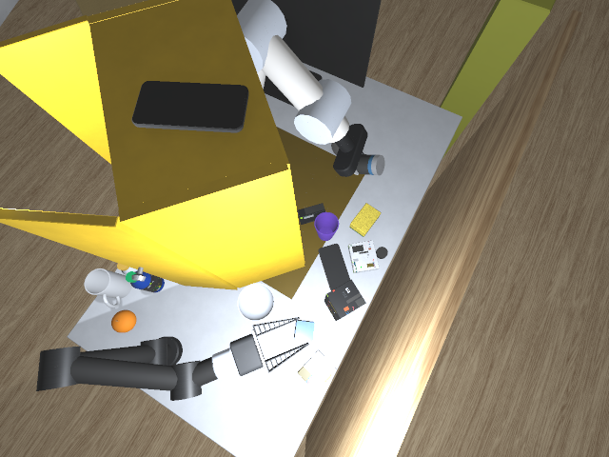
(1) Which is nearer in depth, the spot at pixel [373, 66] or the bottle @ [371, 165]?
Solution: The bottle @ [371, 165]
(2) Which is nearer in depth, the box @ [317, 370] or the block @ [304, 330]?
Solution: The block
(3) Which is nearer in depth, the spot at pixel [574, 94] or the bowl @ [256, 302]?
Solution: The bowl @ [256, 302]
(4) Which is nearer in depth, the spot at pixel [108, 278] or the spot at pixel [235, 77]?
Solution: The spot at pixel [235, 77]
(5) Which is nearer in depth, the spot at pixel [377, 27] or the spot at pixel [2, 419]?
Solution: The spot at pixel [2, 419]
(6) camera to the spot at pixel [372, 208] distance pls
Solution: Approx. 102.5 cm
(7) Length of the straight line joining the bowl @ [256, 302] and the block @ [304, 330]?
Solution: Approx. 25.9 cm
